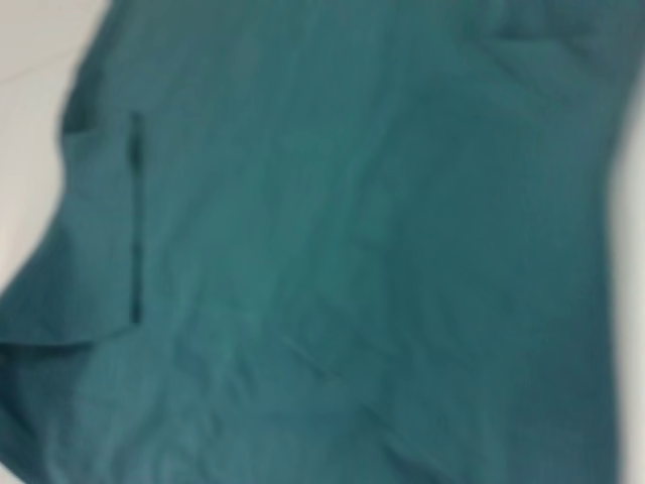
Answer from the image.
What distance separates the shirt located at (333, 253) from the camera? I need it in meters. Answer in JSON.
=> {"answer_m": 0.337}
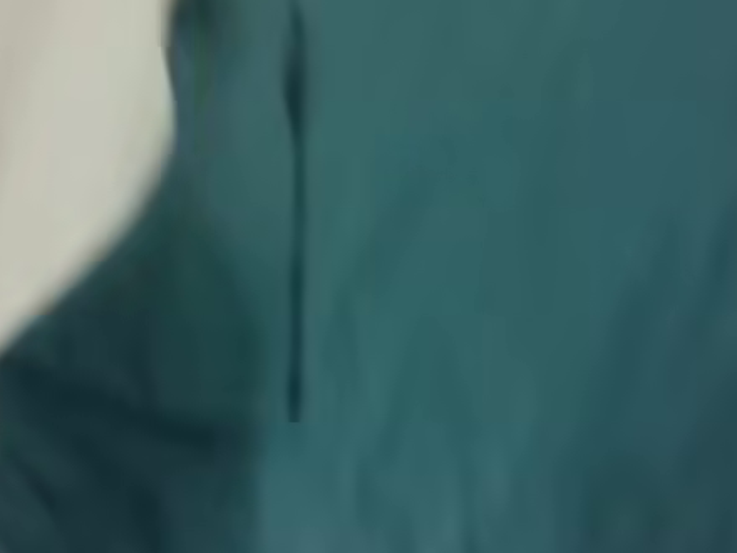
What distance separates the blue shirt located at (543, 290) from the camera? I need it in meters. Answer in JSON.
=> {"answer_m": 0.332}
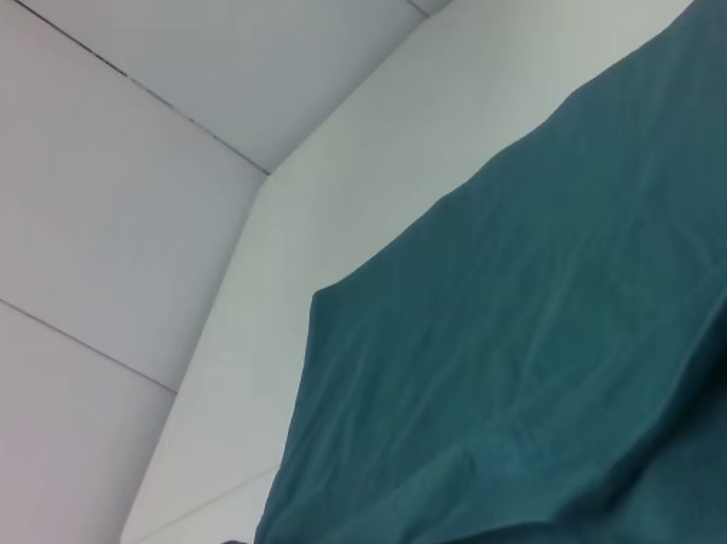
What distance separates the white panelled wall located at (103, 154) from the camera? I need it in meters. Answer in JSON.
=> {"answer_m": 1.153}
